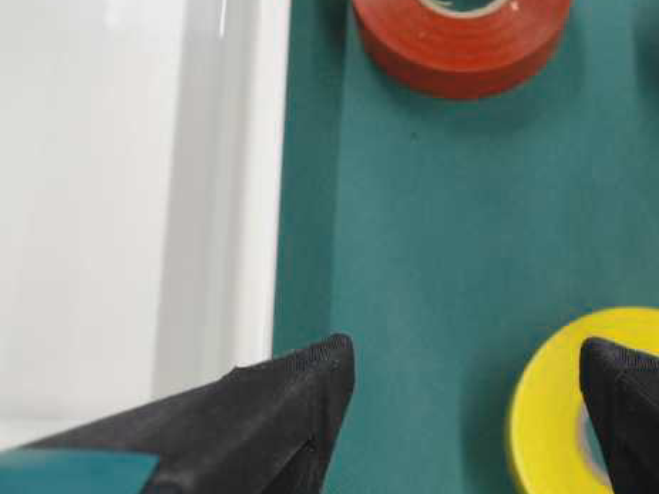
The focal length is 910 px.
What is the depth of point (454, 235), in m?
0.291
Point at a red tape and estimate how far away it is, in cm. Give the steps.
Pixel: (457, 56)
Edge pixels: (363, 41), (558, 41)
Size in pixels = 558 - 363 = 195 px
Physical size ≈ 6.3 cm
Depth = focal length * physical size / size in pixels = 910 * 6.3 / 195 = 29.4 cm
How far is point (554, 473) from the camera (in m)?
0.256
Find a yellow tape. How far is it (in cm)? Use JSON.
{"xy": [561, 489], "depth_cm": 25.5}
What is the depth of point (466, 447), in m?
0.274
